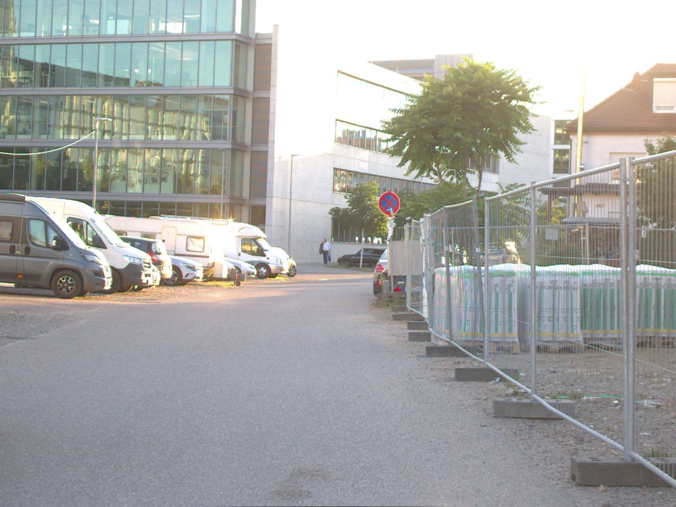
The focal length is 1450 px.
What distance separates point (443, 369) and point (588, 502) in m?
9.02

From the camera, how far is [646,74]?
56.1 m

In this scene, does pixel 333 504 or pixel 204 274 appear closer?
pixel 333 504

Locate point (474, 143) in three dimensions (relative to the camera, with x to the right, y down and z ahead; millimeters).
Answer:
(3476, -2790, 36846)

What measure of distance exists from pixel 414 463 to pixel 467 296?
9.00m

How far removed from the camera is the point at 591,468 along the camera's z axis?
8759mm

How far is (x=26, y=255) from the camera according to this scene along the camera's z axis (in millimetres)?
36436

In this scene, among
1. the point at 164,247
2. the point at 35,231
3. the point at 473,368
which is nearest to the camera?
the point at 473,368

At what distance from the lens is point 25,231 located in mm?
36486

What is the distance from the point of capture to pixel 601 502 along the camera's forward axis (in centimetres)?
850

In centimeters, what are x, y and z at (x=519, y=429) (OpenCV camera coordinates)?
(147, 141, 1178)

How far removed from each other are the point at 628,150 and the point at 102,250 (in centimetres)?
2564

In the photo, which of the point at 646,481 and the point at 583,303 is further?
the point at 583,303

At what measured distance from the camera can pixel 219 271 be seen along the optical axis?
184 ft

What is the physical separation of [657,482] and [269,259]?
6078 cm

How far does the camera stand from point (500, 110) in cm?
3732

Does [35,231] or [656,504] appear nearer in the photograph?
[656,504]

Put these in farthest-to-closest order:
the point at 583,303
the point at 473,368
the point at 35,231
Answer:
the point at 35,231, the point at 583,303, the point at 473,368

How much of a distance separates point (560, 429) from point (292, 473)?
3260 mm

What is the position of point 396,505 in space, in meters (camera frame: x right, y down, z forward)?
(0.34, 1.44, 8.33)

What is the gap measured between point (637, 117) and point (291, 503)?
49.2m

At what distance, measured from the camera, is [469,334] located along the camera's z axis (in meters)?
18.5

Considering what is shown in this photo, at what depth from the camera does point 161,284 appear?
43422 millimetres
